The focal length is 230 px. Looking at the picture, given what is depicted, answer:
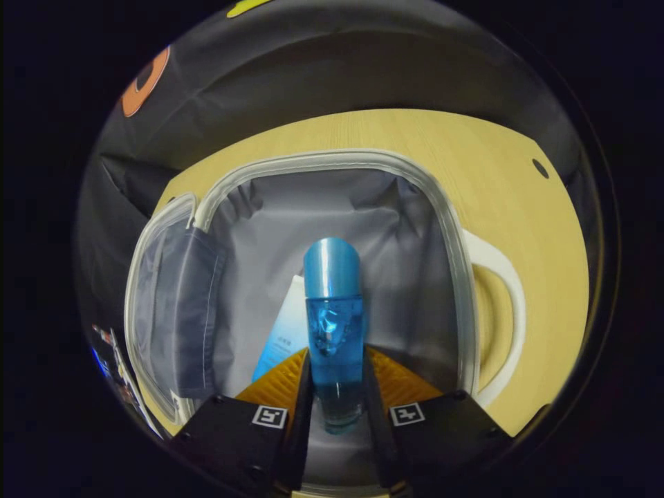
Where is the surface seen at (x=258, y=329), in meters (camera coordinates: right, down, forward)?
(-0.069, 0.084, 0.179)

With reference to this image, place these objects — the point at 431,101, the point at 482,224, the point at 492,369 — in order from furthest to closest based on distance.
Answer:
the point at 431,101, the point at 482,224, the point at 492,369

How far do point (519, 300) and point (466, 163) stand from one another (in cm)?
21.0

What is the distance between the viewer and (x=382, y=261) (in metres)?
0.17

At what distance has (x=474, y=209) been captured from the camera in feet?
0.64

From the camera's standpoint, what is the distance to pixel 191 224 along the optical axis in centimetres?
19.1

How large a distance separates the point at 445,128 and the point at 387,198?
240mm

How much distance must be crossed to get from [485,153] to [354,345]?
324 millimetres

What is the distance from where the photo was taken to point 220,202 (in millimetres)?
209

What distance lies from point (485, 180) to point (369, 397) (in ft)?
0.92

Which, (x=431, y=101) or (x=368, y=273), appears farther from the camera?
(x=431, y=101)

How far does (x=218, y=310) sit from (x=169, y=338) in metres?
0.07

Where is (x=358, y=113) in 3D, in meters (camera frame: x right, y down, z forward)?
(0.048, -0.295, 0.333)

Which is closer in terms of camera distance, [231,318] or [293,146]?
[231,318]

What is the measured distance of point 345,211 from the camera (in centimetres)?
19.8

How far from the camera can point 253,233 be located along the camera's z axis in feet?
0.72

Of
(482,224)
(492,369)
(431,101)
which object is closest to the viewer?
(492,369)

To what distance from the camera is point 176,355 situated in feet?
0.42

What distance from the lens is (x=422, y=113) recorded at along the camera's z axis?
0.976 feet

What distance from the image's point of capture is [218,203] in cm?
20.8

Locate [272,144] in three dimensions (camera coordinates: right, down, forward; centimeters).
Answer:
(-11.3, -22.1, 34.8)

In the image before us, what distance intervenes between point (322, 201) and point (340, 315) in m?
0.12

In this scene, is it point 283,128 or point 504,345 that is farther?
point 283,128
